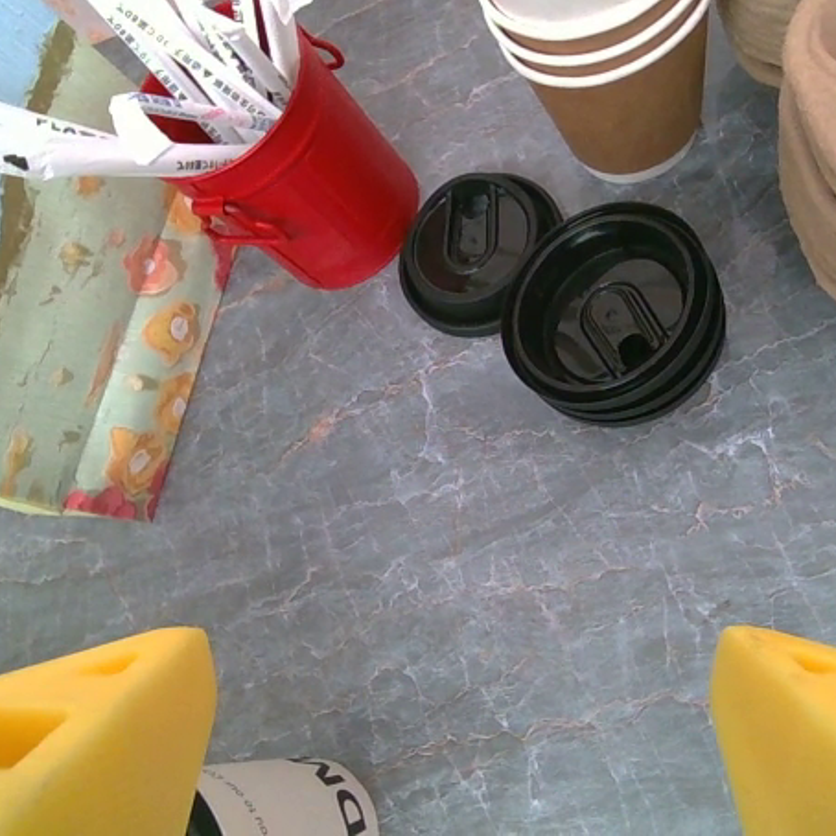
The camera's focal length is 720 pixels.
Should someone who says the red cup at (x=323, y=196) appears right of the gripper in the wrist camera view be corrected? Yes
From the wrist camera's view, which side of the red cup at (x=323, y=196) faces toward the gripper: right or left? Right
